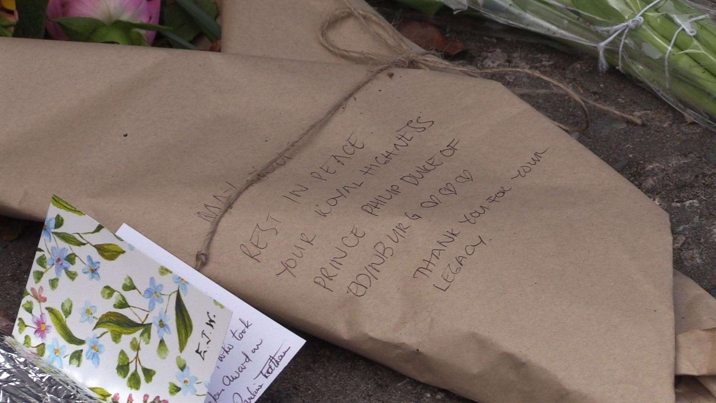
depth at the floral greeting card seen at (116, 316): 40.9 cm
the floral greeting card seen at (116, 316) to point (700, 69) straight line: 33.5 cm
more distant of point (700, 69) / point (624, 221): point (700, 69)
